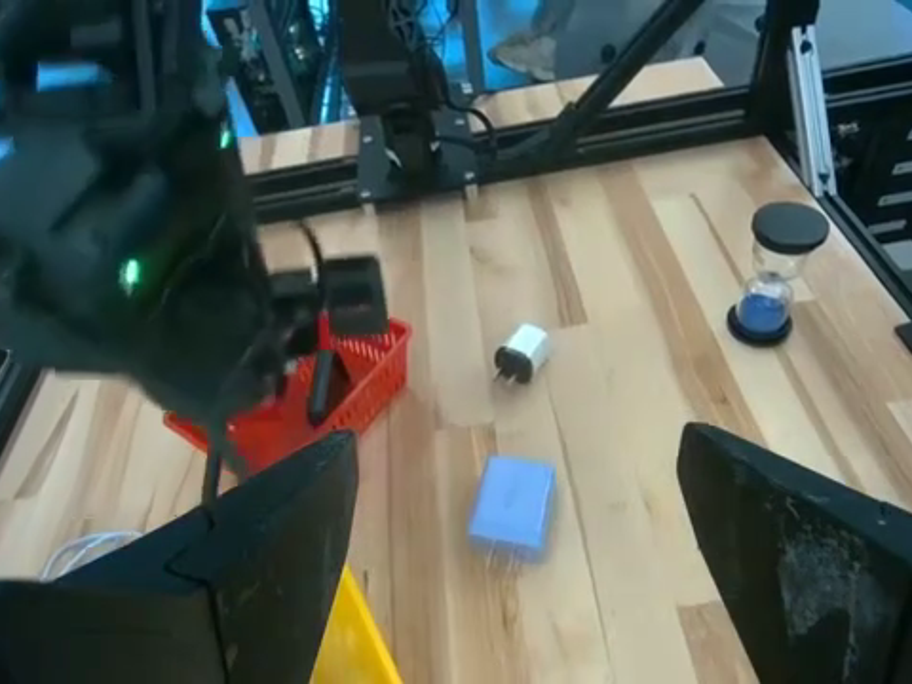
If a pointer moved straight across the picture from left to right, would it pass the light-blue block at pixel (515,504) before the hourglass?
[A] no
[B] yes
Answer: B
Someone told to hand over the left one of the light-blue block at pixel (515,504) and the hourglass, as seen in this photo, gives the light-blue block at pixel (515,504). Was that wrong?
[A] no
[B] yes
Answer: A
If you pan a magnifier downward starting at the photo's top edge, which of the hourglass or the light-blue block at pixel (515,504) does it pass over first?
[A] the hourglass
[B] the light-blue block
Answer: A
